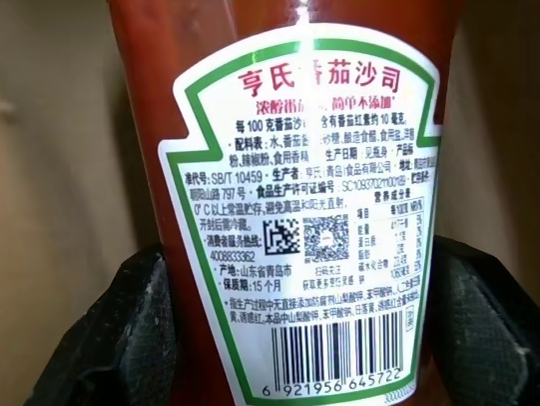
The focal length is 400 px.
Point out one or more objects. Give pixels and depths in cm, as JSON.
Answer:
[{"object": "red ketchup bottle", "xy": [288, 171], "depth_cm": 6.4}]

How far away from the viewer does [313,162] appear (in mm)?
64

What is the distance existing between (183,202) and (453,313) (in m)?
0.06

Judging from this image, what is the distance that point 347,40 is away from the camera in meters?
0.06

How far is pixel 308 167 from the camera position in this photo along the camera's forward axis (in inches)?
2.53

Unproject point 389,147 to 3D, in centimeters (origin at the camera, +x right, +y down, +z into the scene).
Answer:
(2.0, -0.9, 6.7)

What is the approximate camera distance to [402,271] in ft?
0.23

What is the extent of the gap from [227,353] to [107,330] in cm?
2.1

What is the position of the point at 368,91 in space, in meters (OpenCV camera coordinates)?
(0.016, -0.018, 0.065)

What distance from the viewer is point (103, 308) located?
6.6cm

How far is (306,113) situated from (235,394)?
0.05 metres

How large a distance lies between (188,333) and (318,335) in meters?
0.03

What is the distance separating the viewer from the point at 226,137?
0.211 feet

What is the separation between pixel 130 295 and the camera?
0.224 feet

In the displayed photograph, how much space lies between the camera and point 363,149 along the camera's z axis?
0.07 meters
